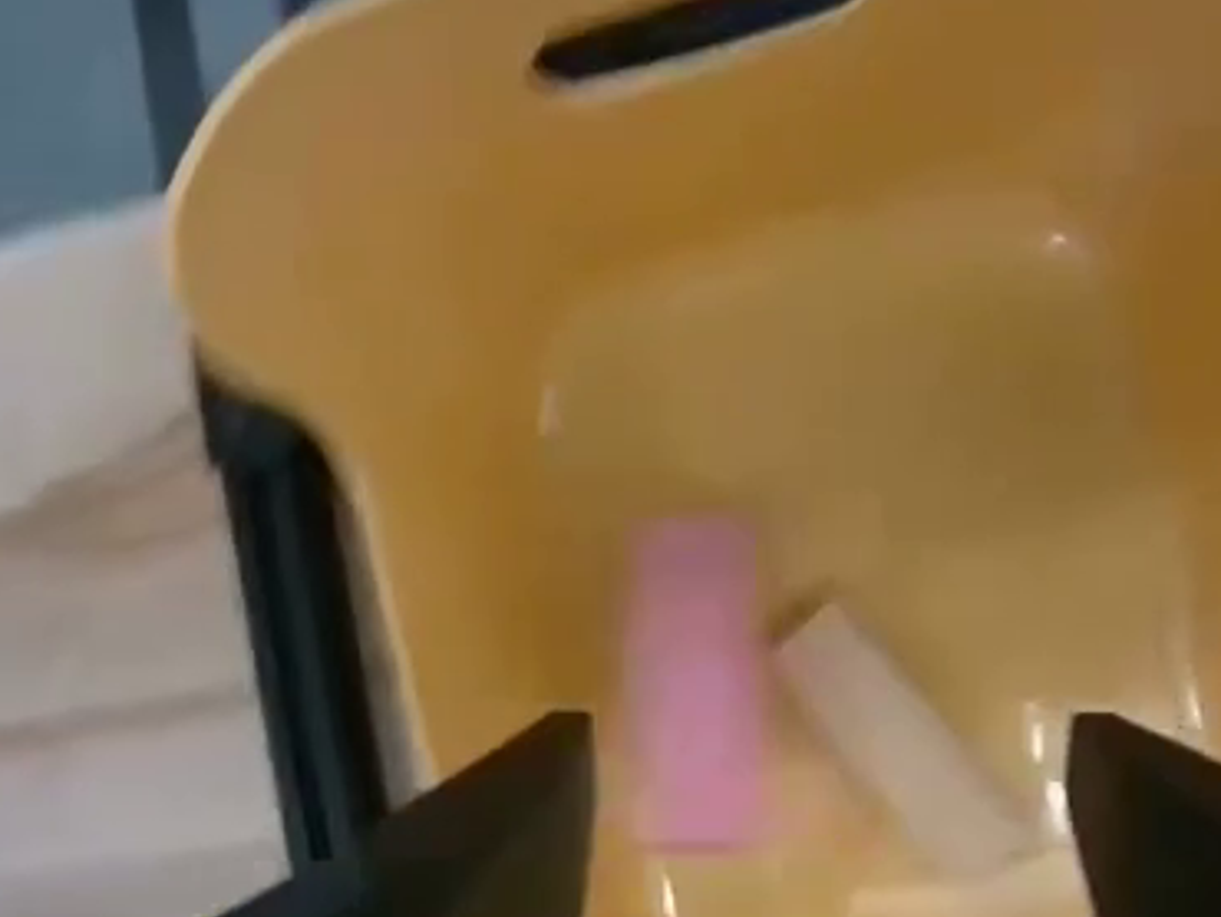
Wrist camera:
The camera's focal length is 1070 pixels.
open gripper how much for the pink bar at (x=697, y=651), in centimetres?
3.5 centimetres.
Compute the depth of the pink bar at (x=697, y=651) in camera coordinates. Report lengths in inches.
10.4 inches.
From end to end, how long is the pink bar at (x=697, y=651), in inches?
3.3 inches.
